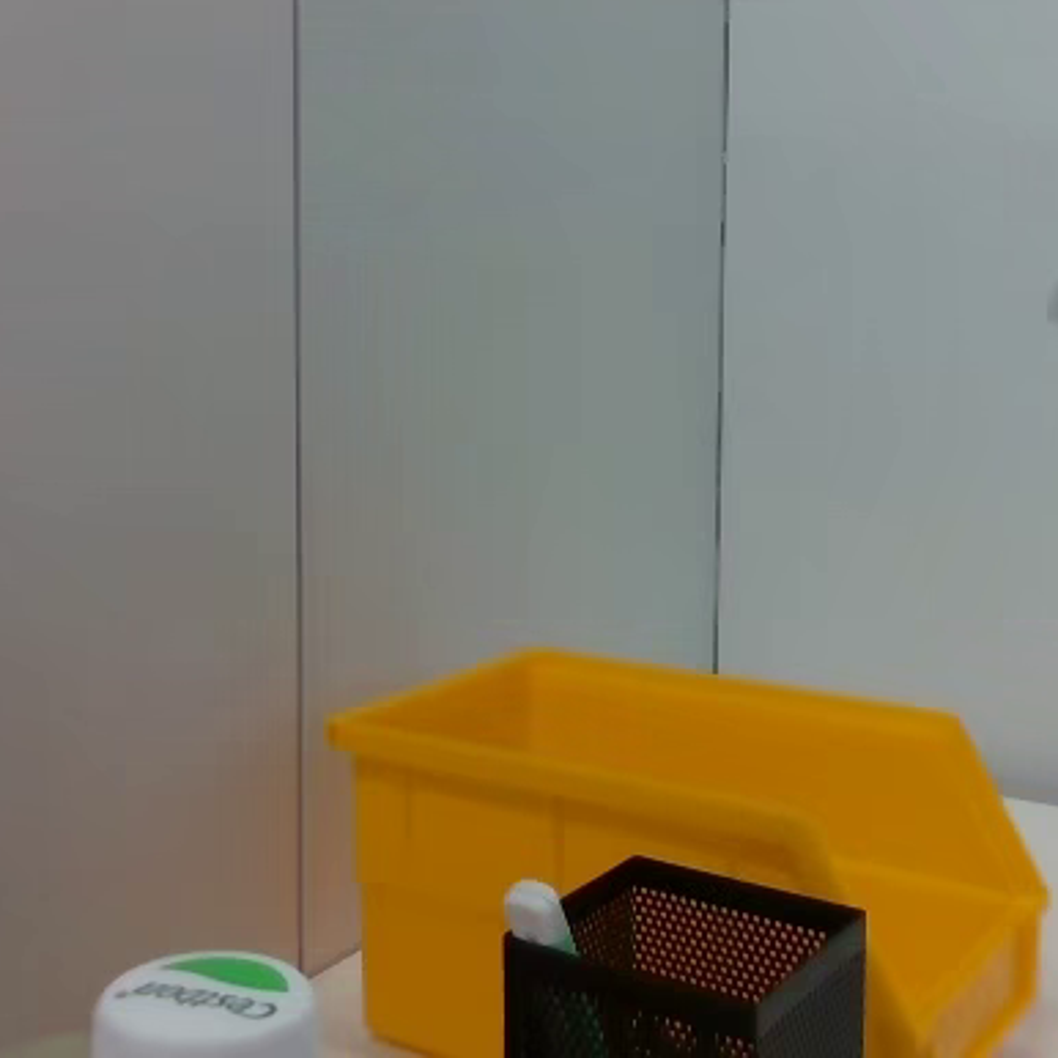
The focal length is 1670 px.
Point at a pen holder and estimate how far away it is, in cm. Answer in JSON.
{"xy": [779, 990], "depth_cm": 40.0}
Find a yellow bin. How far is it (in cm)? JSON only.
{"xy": [552, 768], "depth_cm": 53.7}
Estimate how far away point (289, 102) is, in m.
0.617
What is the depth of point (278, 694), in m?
0.635
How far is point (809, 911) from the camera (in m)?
0.452
